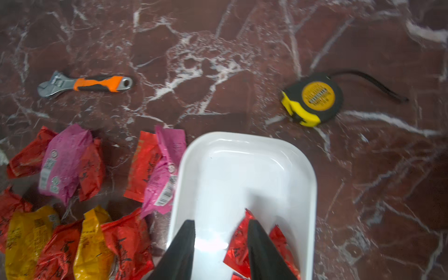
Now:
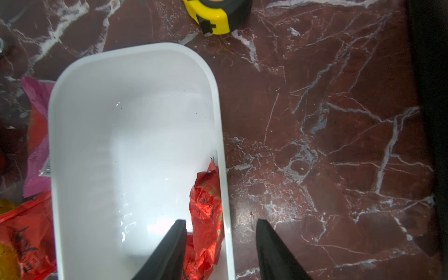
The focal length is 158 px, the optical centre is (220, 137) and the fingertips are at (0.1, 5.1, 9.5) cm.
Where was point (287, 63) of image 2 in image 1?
[354, 161]
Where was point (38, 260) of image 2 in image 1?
[130, 270]
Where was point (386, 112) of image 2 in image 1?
[434, 224]
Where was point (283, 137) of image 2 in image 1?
[342, 220]
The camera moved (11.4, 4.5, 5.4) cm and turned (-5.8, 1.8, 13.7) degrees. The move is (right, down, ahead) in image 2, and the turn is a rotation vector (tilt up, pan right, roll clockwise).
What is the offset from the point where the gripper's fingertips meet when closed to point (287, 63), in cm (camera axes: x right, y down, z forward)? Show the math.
In image 1: (354, 161)
Lens distortion: small
Corrected for the turn = (354, 161) rotated by (5.8, -1.8, -13.7) degrees = (346, 114)
Parallax in x = 346 - 287 = 59 px
Pixels from centre = 346 - 220 = 126 px
Depth = (focal length × move right - pixels from centre × move ahead) / parallax = (158 × 11.4 - 126 × 5.4) / 59 = (1801.2 - 680.4) / 59 = 1120.8 / 59 = 19.0 cm
Right of the camera ≈ 8.1 cm
Down from the camera ≈ -8.3 cm
From the fingertips = (right, down, depth) - fingertips = (8.1, -8.3, 19.0) - (0.1, 5.1, 9.5) = (8.0, -13.4, 9.5) cm
Is that point where the fingertips would close? no
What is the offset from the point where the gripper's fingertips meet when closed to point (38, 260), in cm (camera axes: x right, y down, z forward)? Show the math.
In image 1: (130, 270)
Lens distortion: small
Corrected for the turn = (130, 270) rotated by (5.8, -1.8, -13.7) degrees = (161, 263)
Parallax in x = 161 - 38 = 123 px
Pixels from centre = 161 - 220 = -59 px
Depth = (focal length × move right - pixels from centre × move ahead) / parallax = (158 × 11.4 - (-59) × 5.4) / 123 = (1801.2 - (-318.6)) / 123 = 2119.8 / 123 = 17.2 cm
Right of the camera ≈ -19.8 cm
Down from the camera ≈ 12.5 cm
From the fingertips = (right, down, depth) - fingertips = (-19.8, 12.5, 17.2) - (0.1, 5.1, 9.5) = (-19.9, 7.4, 7.7) cm
Is that point where the fingertips would close? no
